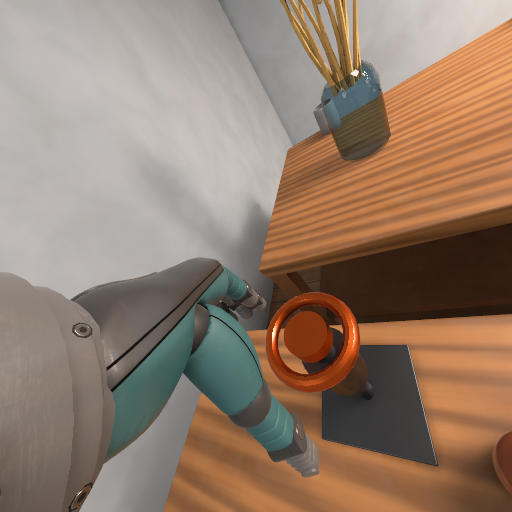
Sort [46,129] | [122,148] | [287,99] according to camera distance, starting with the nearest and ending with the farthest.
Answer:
[46,129]
[122,148]
[287,99]

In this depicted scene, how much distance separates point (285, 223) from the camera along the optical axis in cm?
87.2

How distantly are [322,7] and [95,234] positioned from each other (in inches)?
120.79

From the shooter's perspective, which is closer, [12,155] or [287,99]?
[12,155]

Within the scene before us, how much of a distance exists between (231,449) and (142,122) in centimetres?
136.5

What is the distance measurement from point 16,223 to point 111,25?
116.0 centimetres

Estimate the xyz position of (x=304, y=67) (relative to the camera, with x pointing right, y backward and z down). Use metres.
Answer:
(0.576, -2.509, -2.238)

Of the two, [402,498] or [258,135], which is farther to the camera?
[258,135]

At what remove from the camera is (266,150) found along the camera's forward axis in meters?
2.306

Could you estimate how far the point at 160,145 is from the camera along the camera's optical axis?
1135 mm

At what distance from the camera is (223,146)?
5.356 ft

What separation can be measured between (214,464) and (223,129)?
192.4 centimetres

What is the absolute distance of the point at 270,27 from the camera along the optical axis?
232.0 centimetres

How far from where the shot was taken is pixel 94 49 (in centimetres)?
96.3

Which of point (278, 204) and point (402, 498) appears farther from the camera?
point (278, 204)

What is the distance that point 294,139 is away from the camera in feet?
10.251

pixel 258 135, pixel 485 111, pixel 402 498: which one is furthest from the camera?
pixel 258 135

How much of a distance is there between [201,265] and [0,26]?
128.0 cm

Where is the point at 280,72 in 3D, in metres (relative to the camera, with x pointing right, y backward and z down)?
(0.300, -2.587, -2.247)

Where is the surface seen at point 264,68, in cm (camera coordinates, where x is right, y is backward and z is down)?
(10.4, -258.9, -229.8)

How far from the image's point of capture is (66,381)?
3.7cm

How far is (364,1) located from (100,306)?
3.387 metres

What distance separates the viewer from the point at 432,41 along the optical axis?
2164mm
